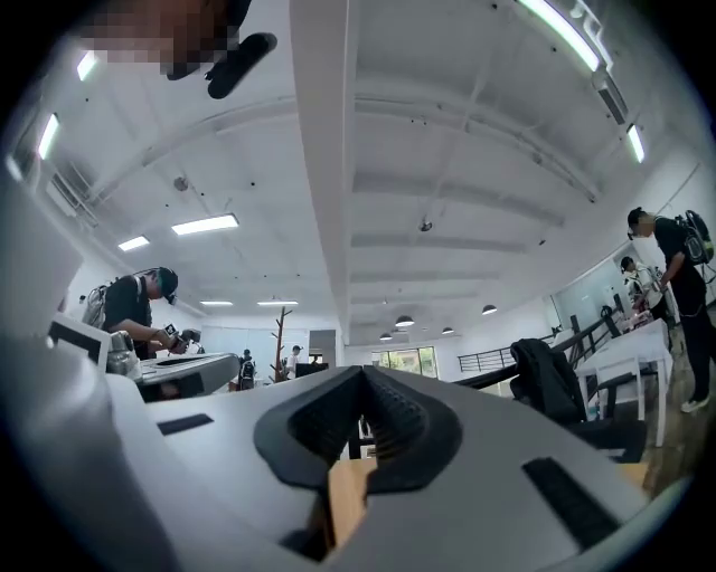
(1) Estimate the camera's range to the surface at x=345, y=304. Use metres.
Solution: around 2.824 metres
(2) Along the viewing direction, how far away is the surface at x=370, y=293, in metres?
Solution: around 5.859 metres
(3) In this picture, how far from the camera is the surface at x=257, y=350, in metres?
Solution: around 5.275 metres
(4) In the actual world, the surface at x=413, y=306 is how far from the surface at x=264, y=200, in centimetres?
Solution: around 623.8 centimetres
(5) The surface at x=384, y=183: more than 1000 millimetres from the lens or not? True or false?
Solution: true
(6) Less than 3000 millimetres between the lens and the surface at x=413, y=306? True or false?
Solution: false
